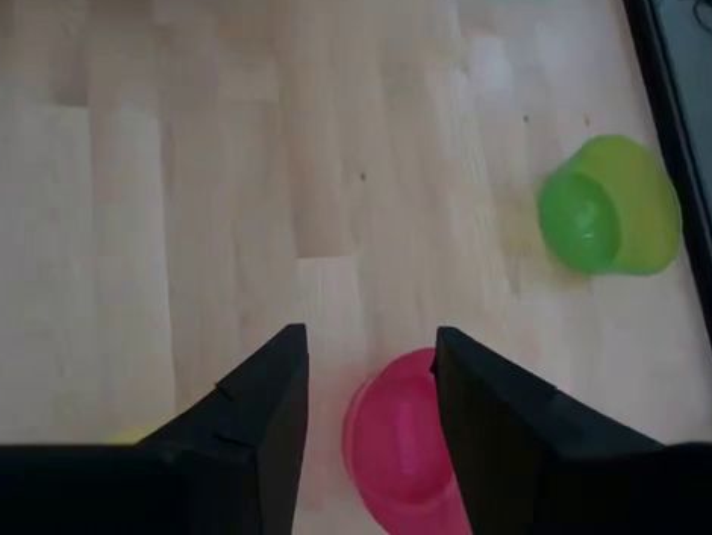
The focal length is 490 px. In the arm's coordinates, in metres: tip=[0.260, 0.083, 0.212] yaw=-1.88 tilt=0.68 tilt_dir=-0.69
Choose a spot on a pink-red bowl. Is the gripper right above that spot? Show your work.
Pink-red bowl: at (399, 443)
Going straight down, the gripper lands at: (234, 380)
Error right in the image ≈ 0.116 m
Error up in the image ≈ -0.041 m
Image right, in the arm's axes = (cos(yaw), sin(yaw)) = (cos(-1.88), sin(-1.88)) = (-0.304, -0.953)
Image up, in the arm's axes = (-sin(yaw), cos(yaw)) = (0.953, -0.304)
Move = error right * image right + error up * image up = 0.116 * (-0.304, -0.953) + (-0.041) * (0.953, -0.304) = (-0.074, -0.098) m
Goal = tip + move = (0.260, 0.083) + (-0.074, -0.098) = (0.186, -0.015) m
Distance to move = sqrt((-0.074)^2 + (-0.098)^2) = 0.123 m
Lined up (within 0.02 m)? 0.123 >= 0.02, so no
